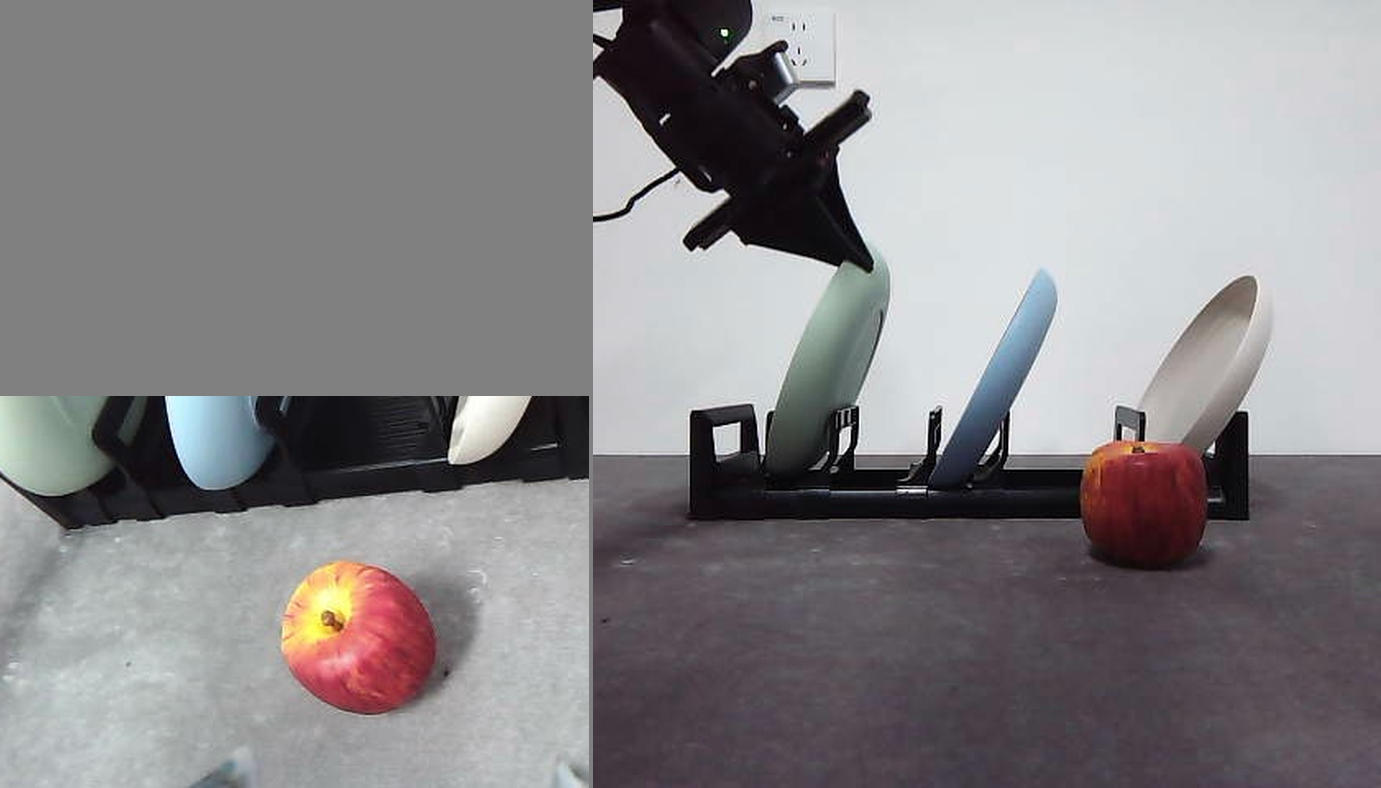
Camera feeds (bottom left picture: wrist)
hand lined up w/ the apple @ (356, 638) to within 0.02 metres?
no
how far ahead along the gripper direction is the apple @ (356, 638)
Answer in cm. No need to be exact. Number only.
18
